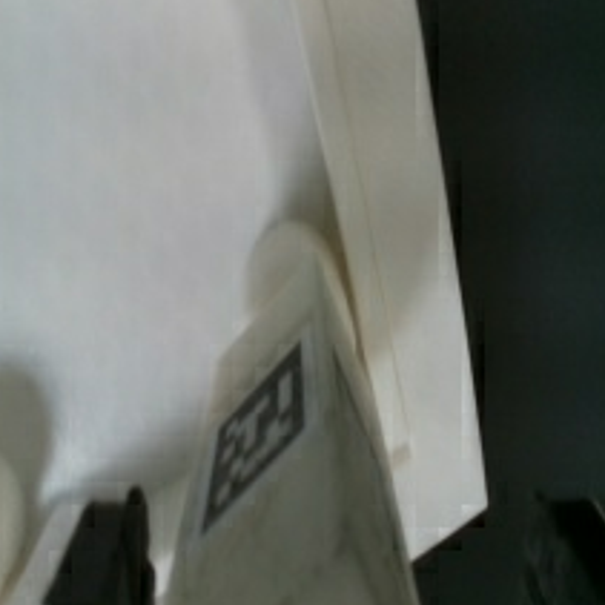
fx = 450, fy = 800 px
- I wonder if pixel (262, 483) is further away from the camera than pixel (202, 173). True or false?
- false
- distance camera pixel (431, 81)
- 5.5in
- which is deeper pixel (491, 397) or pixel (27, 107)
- pixel (491, 397)
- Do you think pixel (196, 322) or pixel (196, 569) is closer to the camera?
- pixel (196, 569)
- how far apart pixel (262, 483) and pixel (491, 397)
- 4.7in
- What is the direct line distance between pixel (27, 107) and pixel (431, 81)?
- 4.7in
